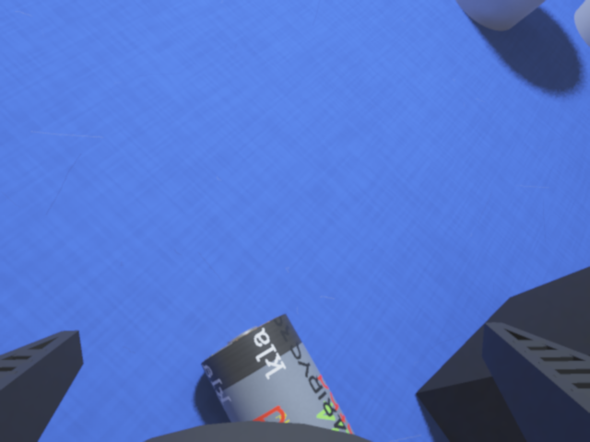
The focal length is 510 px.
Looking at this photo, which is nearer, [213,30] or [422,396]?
[422,396]

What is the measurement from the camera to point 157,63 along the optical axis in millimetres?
227

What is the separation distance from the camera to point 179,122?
8.61 inches

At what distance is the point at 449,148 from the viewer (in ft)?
0.914

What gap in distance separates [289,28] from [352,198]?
101 mm

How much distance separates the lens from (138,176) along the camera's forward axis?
20.1 cm

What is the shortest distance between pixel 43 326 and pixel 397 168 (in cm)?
17.3

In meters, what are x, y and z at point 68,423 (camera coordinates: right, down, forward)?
(-0.070, 0.063, 0.158)

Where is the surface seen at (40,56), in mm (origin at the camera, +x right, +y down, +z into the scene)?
(-103, -67, 206)

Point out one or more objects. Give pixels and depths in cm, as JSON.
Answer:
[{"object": "battery", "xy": [272, 379], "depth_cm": 15.5}, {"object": "box", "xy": [469, 380], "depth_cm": 18.0}]

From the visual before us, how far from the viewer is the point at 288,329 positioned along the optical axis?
166 millimetres

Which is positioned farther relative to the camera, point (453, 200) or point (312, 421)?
point (453, 200)

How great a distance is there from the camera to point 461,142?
28.5 centimetres

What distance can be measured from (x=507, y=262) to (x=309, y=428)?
0.770 ft

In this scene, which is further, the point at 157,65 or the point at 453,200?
the point at 453,200

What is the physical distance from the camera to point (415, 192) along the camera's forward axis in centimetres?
25.5

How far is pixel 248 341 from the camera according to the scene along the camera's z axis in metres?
0.157

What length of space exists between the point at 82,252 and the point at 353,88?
16.0 centimetres
